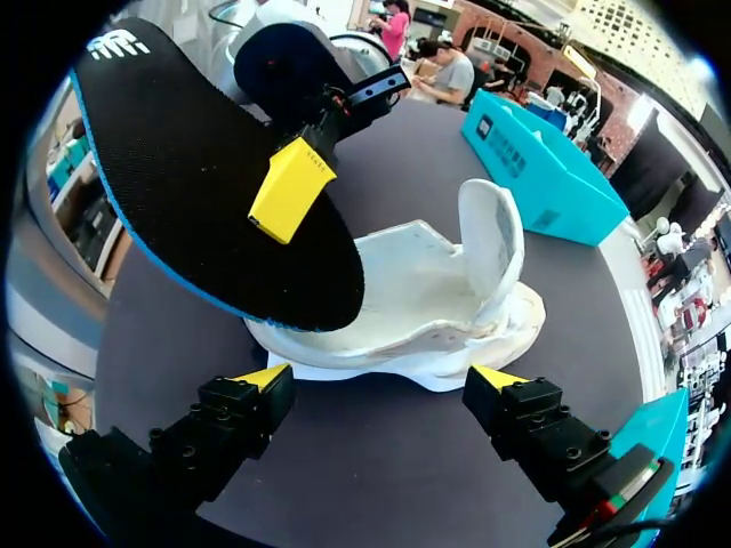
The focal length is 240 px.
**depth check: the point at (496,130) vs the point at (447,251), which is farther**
point at (496,130)

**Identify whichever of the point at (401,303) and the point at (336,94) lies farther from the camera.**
point at (401,303)

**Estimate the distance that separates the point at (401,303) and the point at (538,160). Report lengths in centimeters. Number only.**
34.4

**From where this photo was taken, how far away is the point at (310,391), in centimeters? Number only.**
19.3

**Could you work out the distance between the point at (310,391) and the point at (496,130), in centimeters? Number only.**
54.8

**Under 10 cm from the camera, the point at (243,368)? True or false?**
False.

